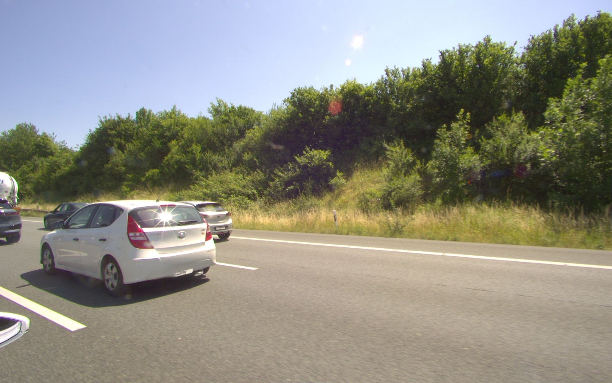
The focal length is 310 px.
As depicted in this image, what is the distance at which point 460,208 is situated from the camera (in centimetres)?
1441

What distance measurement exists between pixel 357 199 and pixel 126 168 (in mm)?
32138

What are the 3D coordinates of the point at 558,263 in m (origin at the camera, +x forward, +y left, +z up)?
(7.17, -5.77, -1.45)

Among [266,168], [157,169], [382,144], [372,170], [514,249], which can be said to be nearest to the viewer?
[514,249]

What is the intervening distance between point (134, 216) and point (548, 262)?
884cm

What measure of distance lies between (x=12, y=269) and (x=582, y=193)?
60.1 ft

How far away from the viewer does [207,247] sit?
5597 millimetres

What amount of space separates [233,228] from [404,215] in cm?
919

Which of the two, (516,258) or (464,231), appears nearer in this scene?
(516,258)

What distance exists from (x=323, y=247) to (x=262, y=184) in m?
14.8

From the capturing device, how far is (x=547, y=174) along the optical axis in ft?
46.9

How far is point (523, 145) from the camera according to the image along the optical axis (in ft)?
49.5

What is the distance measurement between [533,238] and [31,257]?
49.1 ft

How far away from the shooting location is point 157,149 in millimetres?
37003

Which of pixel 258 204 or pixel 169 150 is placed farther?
pixel 169 150

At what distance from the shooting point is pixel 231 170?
101 ft

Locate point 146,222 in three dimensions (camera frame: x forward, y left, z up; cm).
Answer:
(486, 249, -37)

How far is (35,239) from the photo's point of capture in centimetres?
1214

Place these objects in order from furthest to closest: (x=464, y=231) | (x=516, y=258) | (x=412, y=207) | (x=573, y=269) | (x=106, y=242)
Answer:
1. (x=412, y=207)
2. (x=464, y=231)
3. (x=516, y=258)
4. (x=573, y=269)
5. (x=106, y=242)

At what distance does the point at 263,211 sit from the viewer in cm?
2111

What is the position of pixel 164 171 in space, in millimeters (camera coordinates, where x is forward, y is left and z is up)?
(33851, 15343, 2720)

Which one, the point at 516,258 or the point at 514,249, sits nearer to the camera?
the point at 516,258

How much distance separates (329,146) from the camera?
83.4 ft
